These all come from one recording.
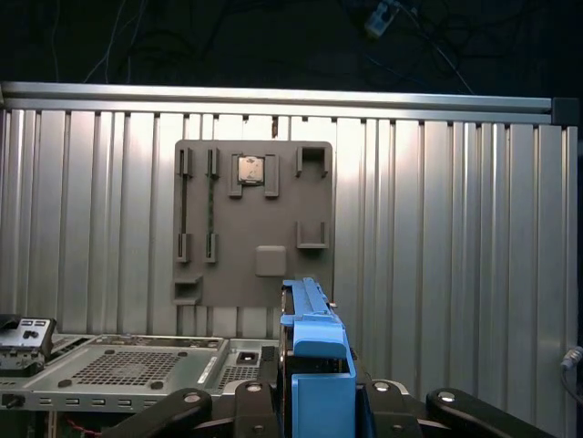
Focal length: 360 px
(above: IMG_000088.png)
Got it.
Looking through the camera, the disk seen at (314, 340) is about 11.3 centimeters away.
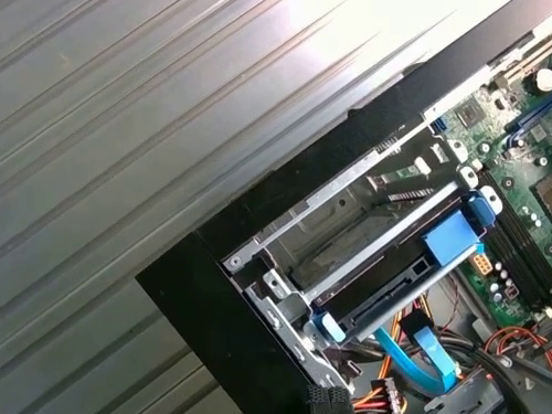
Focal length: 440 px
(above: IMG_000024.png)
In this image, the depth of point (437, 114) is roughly 22.6 centimeters.
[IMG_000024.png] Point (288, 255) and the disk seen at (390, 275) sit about 15.4 centimeters from each other.
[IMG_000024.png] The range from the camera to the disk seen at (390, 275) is 23.5 centimeters.
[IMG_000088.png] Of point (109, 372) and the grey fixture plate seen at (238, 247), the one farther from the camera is the grey fixture plate seen at (238, 247).
